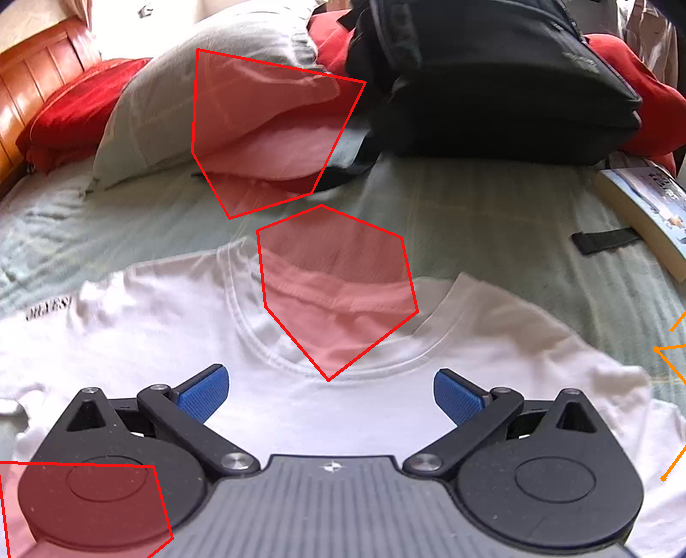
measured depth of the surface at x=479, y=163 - 31.6 cm
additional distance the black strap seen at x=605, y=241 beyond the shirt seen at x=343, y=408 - 6.1 cm
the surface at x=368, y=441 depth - 15.7 cm
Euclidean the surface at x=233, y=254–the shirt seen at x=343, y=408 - 15.2 cm
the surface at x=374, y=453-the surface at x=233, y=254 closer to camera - the surface at x=374, y=453
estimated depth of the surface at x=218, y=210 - 31.0 cm
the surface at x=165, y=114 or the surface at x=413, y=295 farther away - the surface at x=165, y=114
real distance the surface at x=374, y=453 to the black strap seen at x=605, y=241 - 29.9 cm
